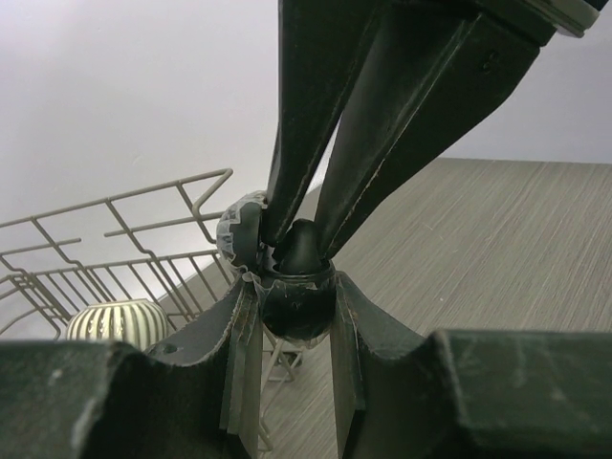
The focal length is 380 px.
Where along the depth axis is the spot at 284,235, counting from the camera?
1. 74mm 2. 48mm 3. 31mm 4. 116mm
4. 116mm
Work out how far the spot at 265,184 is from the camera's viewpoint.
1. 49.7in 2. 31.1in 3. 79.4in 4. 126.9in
2. 31.1in
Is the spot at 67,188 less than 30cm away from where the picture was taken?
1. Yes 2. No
2. No
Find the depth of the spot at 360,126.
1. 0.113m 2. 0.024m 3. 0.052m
1. 0.113m
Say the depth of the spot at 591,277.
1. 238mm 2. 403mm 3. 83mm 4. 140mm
2. 403mm
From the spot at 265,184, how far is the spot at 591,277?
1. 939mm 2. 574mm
2. 574mm
